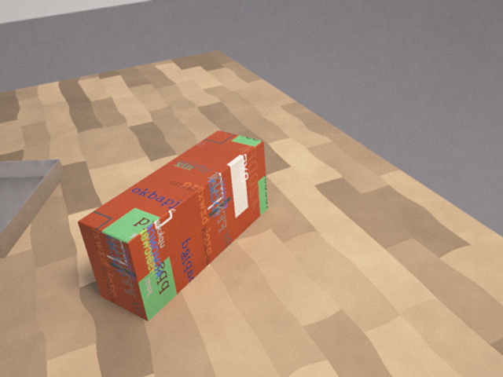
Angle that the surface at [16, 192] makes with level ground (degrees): 0 deg
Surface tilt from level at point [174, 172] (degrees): 0 deg
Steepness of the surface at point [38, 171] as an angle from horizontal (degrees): 90 deg
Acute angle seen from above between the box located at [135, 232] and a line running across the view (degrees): 56 deg
